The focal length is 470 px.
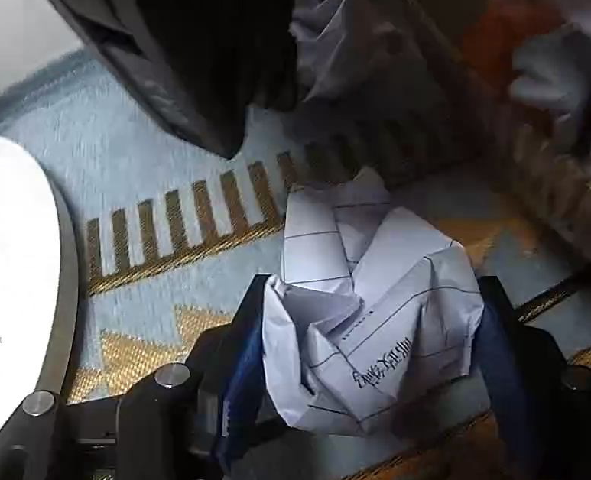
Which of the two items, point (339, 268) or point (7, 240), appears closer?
point (339, 268)

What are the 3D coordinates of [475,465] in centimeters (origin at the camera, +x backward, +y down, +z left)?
(-10.2, 5.8, -4.2)

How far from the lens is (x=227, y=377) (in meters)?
0.08

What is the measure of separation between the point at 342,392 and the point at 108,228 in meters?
0.10

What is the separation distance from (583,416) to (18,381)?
0.14 meters

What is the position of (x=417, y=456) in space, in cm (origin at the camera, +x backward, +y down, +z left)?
(-10.6, 5.5, -2.8)

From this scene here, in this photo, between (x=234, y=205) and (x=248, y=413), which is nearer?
(x=248, y=413)

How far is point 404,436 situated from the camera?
0.11m

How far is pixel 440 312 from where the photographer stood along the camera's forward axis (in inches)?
3.81

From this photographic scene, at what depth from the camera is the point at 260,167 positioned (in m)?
0.15

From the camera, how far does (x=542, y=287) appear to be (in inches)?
4.68

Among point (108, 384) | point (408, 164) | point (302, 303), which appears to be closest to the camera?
point (302, 303)

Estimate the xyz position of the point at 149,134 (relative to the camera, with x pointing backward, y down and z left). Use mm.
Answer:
(-164, -37, 55)

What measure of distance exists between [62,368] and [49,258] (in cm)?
3.4

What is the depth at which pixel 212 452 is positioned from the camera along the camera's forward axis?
0.227ft

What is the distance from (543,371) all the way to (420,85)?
117 millimetres

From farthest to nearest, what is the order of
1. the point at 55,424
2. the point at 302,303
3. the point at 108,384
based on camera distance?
1. the point at 108,384
2. the point at 302,303
3. the point at 55,424

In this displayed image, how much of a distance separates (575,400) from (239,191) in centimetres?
11.2

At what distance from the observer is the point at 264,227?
0.460 feet

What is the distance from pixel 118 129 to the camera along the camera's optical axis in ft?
0.55

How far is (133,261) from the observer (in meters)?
0.14

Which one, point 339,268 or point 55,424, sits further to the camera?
point 339,268

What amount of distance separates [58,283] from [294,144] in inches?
3.50
